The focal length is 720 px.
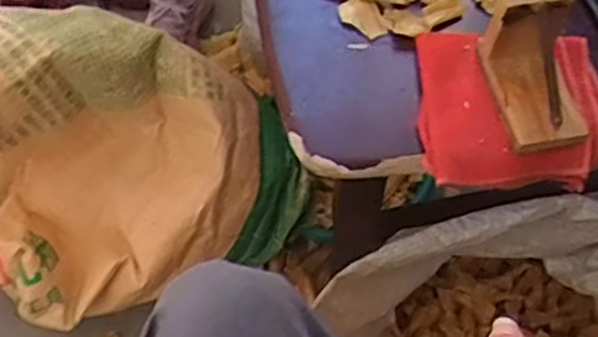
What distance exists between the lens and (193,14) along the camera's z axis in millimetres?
1108

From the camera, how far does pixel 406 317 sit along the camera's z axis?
2.755 ft

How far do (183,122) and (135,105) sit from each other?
55 millimetres

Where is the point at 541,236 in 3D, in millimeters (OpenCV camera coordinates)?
(255, 71, 740)

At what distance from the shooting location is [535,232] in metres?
0.736

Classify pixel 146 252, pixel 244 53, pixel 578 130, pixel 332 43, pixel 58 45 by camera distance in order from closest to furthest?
pixel 578 130, pixel 332 43, pixel 58 45, pixel 146 252, pixel 244 53

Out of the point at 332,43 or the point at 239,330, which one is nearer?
the point at 239,330

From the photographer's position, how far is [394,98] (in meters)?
0.596

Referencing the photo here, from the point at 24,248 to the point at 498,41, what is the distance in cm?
55.2

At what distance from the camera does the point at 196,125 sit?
811 millimetres

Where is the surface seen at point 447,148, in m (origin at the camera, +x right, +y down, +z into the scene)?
(0.120, -0.016, 0.574)

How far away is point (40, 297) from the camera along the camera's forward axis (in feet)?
2.681

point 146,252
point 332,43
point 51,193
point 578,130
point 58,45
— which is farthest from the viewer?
point 51,193

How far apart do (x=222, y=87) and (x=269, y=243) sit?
21.2 cm

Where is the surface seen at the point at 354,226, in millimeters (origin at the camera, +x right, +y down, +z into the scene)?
(60, 62, 770)

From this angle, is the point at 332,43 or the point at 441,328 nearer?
the point at 332,43

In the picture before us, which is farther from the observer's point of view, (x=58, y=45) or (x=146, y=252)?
(x=146, y=252)

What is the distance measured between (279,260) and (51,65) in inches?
16.07

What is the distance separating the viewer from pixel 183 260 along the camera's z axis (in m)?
0.853

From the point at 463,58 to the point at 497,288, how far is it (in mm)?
371

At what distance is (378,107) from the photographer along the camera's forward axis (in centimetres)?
59.4

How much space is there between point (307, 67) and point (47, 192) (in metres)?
0.473

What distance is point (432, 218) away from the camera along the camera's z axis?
2.451 ft
